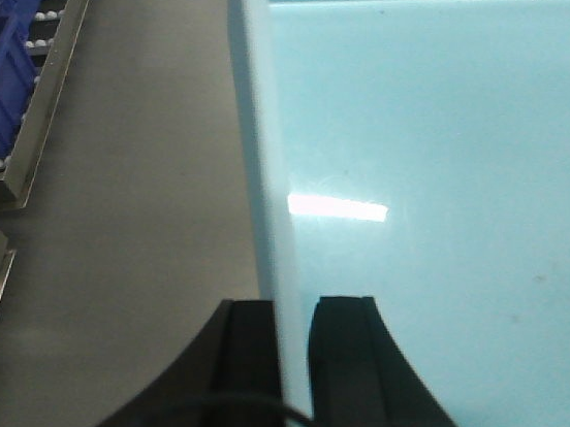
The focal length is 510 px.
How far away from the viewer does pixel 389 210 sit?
172 millimetres

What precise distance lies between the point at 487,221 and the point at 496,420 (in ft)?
0.207

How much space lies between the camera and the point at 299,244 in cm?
17.4

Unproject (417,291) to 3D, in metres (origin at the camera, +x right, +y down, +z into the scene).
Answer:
(0.042, 0.025, 0.163)

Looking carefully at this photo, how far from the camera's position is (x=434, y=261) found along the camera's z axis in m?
0.167

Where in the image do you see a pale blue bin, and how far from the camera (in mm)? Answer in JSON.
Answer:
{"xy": [435, 219], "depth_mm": 173}

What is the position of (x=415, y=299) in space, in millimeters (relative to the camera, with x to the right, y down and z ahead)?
(41, 27, 163)

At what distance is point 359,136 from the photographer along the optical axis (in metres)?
0.184

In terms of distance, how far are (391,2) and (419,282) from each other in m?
0.138

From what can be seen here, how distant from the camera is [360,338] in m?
0.092

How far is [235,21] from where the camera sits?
118 mm

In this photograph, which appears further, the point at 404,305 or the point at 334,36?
the point at 334,36

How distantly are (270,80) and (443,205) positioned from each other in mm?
92

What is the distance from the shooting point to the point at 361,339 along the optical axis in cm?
9.2

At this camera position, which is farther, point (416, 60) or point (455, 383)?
point (416, 60)

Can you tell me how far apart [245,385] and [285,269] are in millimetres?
21

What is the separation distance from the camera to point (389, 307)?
0.162m

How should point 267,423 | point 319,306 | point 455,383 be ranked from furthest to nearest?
1. point 455,383
2. point 319,306
3. point 267,423
